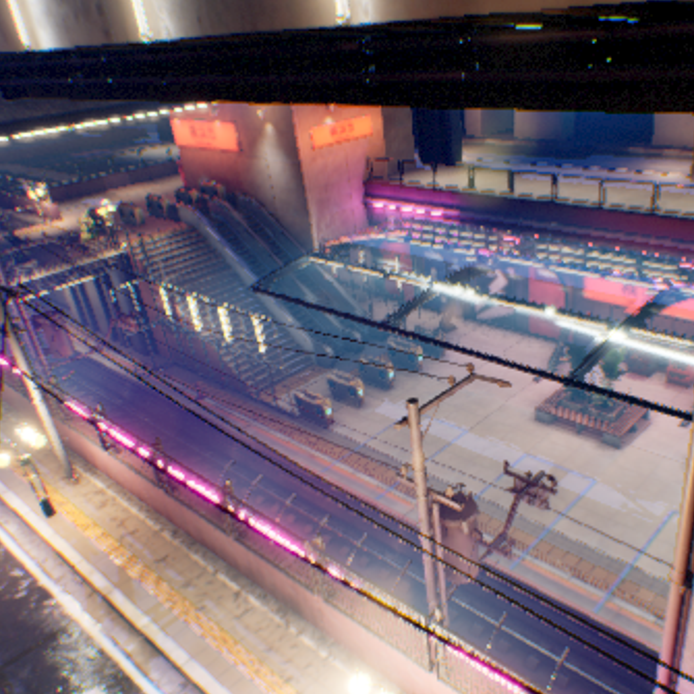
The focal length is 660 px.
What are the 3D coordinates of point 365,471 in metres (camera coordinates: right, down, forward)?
(0.85, 5.00, 26.06)

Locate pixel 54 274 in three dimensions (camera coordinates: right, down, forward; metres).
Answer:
(-13.94, -3.33, 34.93)

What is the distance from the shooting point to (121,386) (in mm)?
38039

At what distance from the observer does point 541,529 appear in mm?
21482

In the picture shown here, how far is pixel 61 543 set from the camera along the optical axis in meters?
15.1

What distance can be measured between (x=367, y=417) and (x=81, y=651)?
1838cm

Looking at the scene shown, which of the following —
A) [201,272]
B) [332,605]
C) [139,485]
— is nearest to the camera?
[332,605]

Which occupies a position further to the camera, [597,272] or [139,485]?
[597,272]

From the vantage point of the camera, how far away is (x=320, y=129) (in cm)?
3721

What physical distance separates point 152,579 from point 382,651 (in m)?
5.59

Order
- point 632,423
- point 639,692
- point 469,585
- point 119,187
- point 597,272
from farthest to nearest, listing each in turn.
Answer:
point 119,187
point 632,423
point 597,272
point 469,585
point 639,692

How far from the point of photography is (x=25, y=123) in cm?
2971

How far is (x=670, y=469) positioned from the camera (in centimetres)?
2318

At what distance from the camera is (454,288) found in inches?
925

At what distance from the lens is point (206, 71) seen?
17665 millimetres

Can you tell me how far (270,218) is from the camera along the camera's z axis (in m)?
40.3

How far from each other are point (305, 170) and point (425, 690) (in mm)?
31395

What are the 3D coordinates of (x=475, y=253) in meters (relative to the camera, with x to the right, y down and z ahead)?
(5.29, -3.66, 26.56)

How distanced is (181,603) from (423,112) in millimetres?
40413

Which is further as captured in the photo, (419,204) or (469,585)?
(419,204)

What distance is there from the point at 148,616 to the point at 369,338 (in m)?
25.8

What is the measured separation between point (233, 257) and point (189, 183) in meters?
11.5
